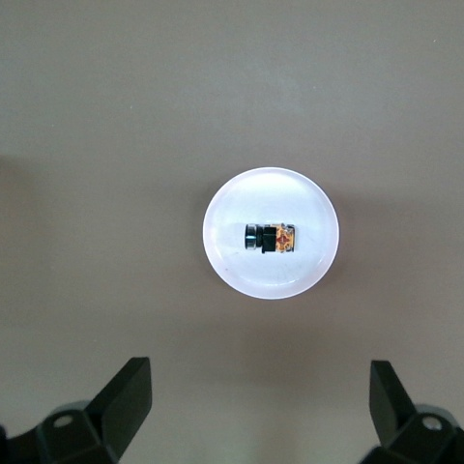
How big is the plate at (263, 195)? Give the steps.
Actual span: about 18.4 cm
Edges: (223, 186), (318, 281)
Span in the image = sqrt((318 - 223)^2 + (281 - 186)^2) = 134 px
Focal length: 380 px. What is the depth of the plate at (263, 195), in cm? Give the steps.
Depth = focal length * actual span / span in the image = 380 * 18.4 / 134 = 52.2 cm
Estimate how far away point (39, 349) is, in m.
0.568
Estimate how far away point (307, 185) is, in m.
0.498
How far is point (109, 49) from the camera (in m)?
0.471
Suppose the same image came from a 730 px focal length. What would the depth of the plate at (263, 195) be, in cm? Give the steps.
Depth = focal length * actual span / span in the image = 730 * 18.4 / 134 = 100.2 cm
